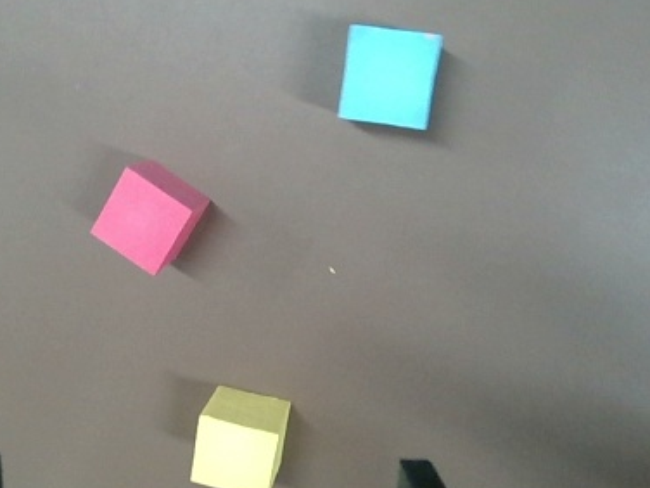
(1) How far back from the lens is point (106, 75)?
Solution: Around 51.8cm.
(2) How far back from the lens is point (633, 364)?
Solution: Around 54.1cm.
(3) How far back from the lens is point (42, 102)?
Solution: Around 52.6cm.
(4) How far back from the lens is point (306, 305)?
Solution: Around 54.8cm.
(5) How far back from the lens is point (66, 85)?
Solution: Around 52.2cm.
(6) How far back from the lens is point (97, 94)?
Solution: Around 52.2cm.
